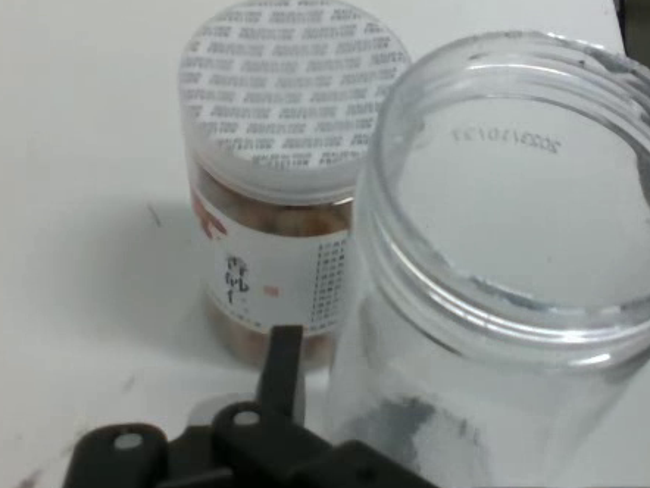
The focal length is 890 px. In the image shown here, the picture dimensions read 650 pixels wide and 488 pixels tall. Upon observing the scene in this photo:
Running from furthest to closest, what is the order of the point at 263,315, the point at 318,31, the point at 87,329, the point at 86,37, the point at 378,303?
the point at 86,37, the point at 87,329, the point at 263,315, the point at 318,31, the point at 378,303

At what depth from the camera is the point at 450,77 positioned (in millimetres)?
163

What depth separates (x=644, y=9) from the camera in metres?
1.230

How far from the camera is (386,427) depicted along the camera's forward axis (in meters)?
0.193

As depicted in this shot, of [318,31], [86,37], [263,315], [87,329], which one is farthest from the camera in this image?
[86,37]

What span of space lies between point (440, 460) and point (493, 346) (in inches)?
2.10

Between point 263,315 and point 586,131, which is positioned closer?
point 586,131

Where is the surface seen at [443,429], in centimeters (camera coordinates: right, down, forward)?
(2.4, 3.8, 18.0)

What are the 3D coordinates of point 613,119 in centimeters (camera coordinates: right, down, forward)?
(5.4, -2.3, 16.6)

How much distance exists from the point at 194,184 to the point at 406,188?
0.106 m

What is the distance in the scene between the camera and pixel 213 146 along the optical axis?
0.746 feet

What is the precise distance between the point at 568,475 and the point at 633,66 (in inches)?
7.16

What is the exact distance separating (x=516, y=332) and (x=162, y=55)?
297 mm

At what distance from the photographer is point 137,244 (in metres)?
0.347

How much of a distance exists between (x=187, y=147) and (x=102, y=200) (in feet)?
0.407

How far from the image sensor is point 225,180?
23.5 cm

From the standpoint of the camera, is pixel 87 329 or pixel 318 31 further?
pixel 87 329

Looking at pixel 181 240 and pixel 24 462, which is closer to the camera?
pixel 24 462

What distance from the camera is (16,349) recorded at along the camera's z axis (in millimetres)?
320

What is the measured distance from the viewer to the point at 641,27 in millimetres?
1212

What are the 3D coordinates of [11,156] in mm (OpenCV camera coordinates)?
(-126, -35, 366)

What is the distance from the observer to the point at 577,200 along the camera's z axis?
169mm

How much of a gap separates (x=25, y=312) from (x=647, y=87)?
242mm
